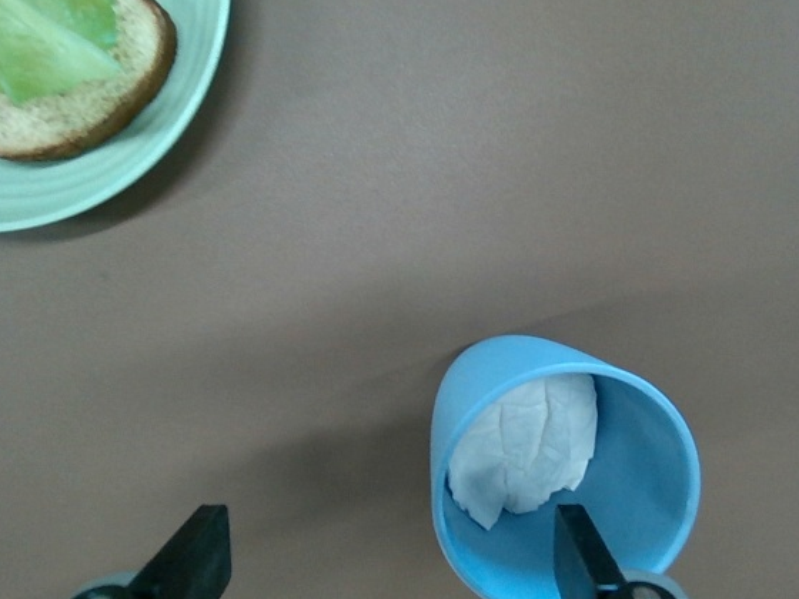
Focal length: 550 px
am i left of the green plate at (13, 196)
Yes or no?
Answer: No
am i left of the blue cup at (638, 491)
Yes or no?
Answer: Yes
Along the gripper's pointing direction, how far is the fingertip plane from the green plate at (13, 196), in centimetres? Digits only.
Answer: 6.7
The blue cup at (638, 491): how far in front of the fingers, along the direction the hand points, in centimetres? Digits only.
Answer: 2.5
